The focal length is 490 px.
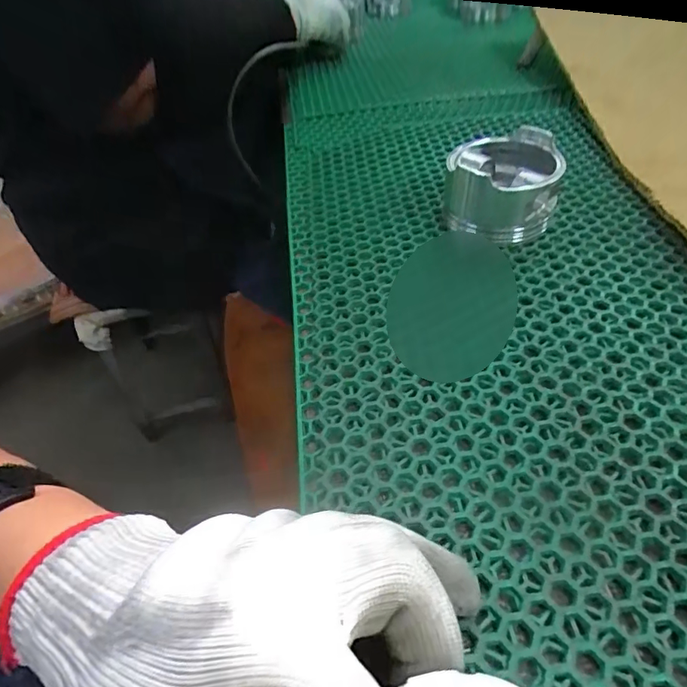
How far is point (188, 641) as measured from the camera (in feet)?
0.43

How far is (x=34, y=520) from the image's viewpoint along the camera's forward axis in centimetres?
20.0

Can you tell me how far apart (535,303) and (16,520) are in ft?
0.96

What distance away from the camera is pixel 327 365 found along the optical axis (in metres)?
0.28

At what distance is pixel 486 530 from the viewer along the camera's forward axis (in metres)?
0.21

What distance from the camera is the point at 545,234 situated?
348mm

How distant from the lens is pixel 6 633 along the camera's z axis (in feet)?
0.54

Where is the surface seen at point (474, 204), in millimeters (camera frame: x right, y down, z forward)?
(94, -99, 348)

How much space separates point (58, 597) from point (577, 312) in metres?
0.29

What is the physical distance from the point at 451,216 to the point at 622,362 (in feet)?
0.52

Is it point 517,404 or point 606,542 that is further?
point 517,404

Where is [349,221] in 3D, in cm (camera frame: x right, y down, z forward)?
(0.5, -9.6, 38.1)

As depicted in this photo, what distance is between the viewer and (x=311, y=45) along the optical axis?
0.64 m

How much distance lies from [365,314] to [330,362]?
0.142ft

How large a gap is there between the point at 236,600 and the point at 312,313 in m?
0.20

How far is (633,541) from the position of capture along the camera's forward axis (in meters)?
0.20

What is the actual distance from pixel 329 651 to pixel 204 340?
1035 mm

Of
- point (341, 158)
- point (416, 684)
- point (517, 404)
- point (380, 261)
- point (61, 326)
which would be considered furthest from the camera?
point (61, 326)

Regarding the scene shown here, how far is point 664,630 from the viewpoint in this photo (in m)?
0.18

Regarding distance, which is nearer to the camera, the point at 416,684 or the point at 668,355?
the point at 416,684

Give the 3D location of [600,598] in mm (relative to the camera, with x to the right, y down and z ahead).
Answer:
(99, 98, 187)

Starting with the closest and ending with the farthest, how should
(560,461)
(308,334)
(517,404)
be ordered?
(560,461) → (517,404) → (308,334)
